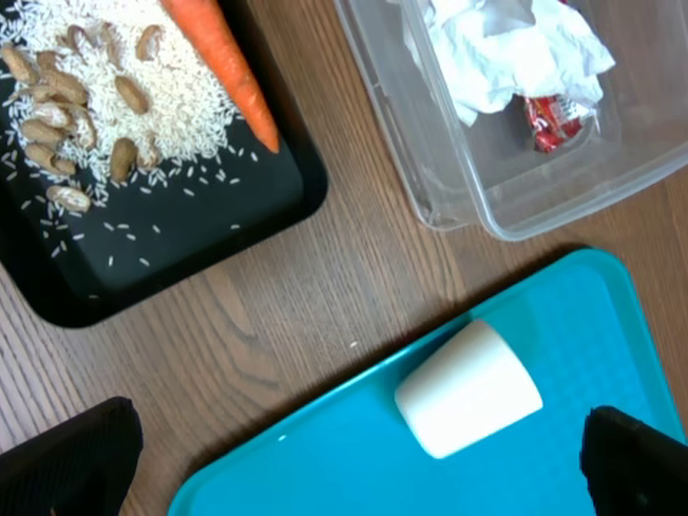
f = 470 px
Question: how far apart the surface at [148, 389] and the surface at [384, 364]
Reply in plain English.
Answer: Just about 16.9 cm.

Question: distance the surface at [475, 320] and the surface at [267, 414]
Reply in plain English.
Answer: That's roughly 17.0 cm.

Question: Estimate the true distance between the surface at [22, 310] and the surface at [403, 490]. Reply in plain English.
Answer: roughly 30.7 cm

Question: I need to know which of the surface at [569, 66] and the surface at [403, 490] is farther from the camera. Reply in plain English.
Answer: The surface at [403, 490] is further.

